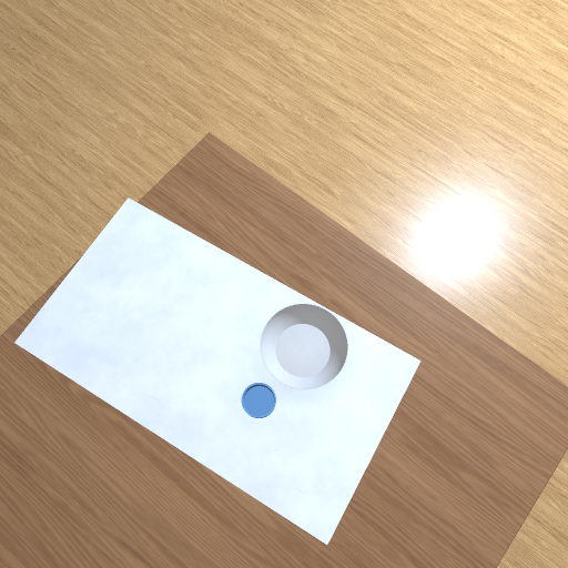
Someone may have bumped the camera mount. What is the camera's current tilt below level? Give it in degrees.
69
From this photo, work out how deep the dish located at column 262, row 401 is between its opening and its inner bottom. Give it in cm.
1.7
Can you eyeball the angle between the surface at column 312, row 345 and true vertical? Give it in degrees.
90
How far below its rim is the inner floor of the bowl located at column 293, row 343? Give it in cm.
3.3
